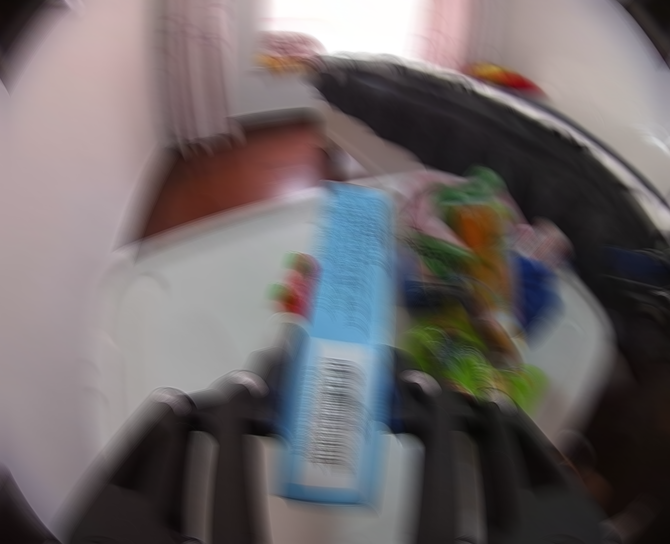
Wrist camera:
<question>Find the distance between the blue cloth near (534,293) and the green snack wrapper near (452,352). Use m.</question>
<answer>about 0.100 metres</answer>
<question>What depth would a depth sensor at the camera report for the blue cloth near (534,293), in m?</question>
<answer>about 0.185 metres</answer>
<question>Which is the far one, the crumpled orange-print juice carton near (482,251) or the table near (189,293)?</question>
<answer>the table</answer>
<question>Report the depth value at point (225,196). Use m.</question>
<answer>about 1.011 metres</answer>
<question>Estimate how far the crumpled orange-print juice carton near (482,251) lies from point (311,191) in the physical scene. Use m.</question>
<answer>about 0.962 metres</answer>
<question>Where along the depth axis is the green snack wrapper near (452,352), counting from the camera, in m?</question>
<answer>about 0.179 metres</answer>
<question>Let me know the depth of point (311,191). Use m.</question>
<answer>about 1.044 metres</answer>
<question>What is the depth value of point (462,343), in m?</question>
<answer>about 0.182 metres</answer>
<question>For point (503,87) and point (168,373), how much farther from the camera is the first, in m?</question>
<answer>about 1.212 metres</answer>
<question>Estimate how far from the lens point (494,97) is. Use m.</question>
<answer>about 0.367 metres</answer>
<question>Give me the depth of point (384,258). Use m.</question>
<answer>about 0.110 metres</answer>
